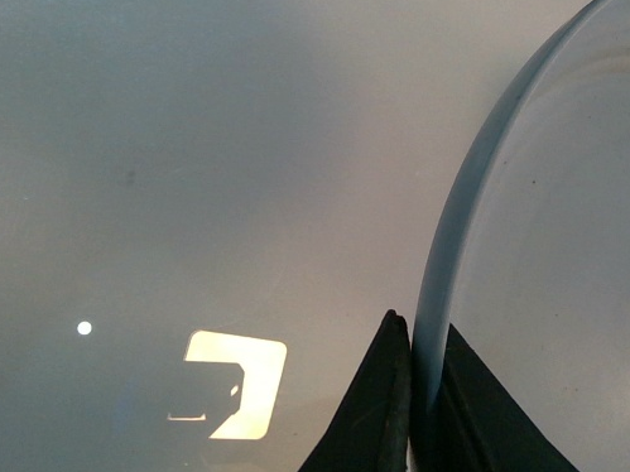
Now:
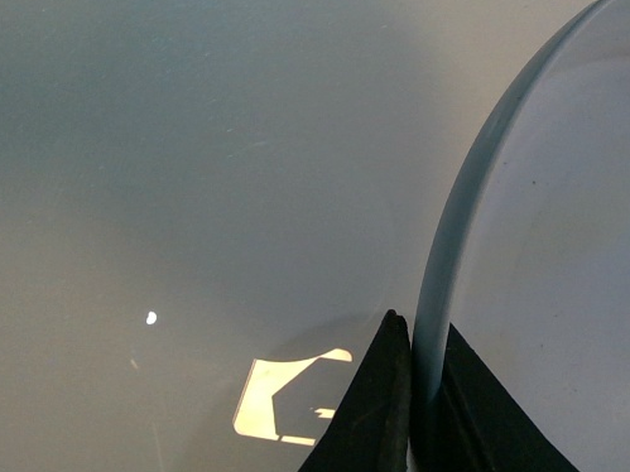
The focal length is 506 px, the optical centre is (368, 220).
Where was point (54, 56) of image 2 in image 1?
out of view
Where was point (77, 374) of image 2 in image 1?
out of view
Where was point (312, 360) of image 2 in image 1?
out of view
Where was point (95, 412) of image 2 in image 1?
out of view
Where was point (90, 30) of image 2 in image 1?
out of view
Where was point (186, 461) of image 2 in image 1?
out of view
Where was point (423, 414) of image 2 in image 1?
on the gripper
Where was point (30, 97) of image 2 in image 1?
out of view
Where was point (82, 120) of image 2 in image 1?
out of view
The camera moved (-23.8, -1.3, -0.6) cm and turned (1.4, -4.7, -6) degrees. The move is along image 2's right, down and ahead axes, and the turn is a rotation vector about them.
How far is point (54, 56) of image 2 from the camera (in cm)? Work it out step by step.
Same point in image 1: out of view, so can't triangulate
Estimated depth ≈ 19.9 cm
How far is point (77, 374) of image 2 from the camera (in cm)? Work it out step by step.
Same point in image 1: out of view, so can't triangulate
Estimated depth ≈ 20.3 cm
